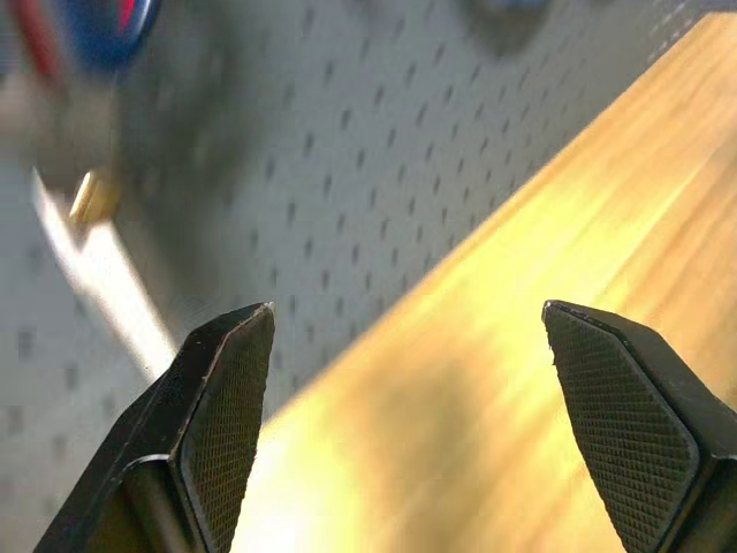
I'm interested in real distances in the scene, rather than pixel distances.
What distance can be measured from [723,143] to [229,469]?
0.435 meters

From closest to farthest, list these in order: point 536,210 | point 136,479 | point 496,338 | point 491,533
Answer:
1. point 136,479
2. point 491,533
3. point 496,338
4. point 536,210

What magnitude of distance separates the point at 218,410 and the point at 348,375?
0.219 metres

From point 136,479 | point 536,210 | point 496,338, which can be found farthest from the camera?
point 536,210

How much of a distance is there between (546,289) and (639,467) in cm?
24.3

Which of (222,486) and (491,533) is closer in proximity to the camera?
(222,486)

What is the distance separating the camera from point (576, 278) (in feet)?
0.985

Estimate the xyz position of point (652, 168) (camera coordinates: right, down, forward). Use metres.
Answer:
(0.227, -0.085, 0.353)

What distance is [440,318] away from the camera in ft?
0.978

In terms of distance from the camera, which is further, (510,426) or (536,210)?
(536,210)

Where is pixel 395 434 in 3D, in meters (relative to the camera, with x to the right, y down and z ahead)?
(0.018, 0.090, 0.258)

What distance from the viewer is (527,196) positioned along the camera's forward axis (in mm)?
352

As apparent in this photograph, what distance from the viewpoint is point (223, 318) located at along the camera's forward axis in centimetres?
8.8

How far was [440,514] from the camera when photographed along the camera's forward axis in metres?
0.225

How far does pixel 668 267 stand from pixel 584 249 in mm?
52

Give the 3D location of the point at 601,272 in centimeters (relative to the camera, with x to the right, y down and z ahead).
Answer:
(15.8, -0.3, 29.9)

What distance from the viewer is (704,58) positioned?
1.424ft

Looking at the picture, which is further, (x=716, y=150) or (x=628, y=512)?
(x=716, y=150)

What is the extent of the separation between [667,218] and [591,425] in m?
0.295

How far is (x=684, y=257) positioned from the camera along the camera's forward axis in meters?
0.290

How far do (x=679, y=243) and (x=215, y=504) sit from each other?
333mm

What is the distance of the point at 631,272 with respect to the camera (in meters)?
0.293

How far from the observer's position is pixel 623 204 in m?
0.335
